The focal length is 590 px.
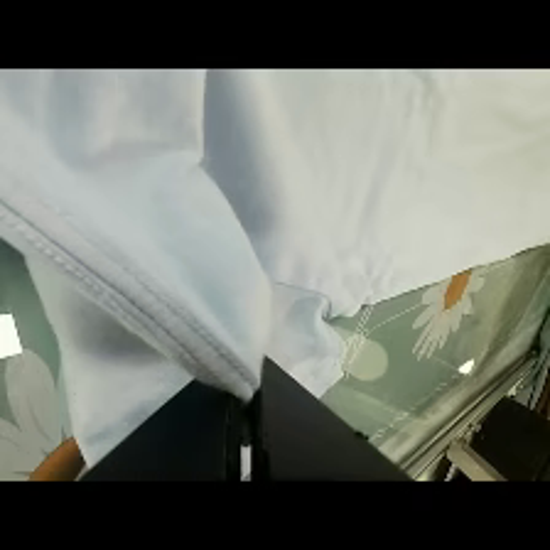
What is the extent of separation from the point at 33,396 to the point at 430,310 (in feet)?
0.98

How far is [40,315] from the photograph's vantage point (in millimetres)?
168

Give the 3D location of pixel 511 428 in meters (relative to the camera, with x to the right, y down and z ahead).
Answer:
(0.273, 0.154, 0.629)

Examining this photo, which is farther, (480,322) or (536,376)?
(536,376)

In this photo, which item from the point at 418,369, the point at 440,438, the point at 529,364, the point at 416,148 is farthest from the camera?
the point at 529,364

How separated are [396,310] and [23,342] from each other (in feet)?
0.81

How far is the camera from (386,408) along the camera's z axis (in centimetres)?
42.6

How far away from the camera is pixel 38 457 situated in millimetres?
190

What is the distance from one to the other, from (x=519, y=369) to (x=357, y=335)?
47.7 cm

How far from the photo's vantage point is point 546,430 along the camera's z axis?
61.7 centimetres

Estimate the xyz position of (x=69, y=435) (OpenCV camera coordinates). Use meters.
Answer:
(-0.062, 0.050, 0.196)

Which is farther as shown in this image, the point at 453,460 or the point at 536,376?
the point at 536,376

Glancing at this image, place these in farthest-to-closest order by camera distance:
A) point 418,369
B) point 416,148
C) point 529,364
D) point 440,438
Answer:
point 529,364, point 440,438, point 418,369, point 416,148

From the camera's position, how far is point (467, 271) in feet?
1.42

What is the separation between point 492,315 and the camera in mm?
539

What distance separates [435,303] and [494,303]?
147 mm

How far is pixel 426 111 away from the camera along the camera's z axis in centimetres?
28.1

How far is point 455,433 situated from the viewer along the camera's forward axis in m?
0.60

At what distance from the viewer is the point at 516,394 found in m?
0.73

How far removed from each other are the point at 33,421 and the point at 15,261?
56mm

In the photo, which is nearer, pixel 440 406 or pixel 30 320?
pixel 30 320

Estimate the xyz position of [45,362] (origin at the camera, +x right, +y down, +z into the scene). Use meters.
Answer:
(-0.063, 0.023, 0.176)

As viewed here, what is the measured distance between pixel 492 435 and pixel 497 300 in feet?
0.59
